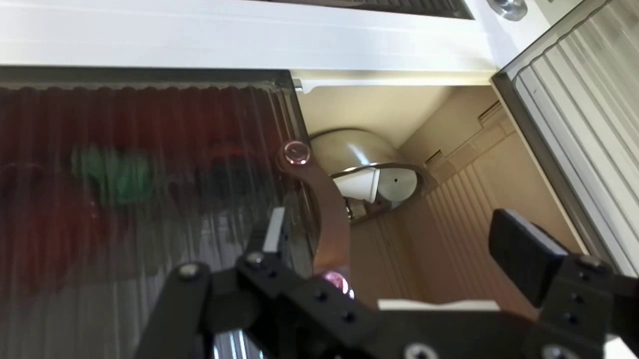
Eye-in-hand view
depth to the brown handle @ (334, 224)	0.206 m
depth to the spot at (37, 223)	0.170 m
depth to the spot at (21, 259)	0.161 m
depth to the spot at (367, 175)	0.367 m
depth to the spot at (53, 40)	0.206 m
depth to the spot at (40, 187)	0.177 m
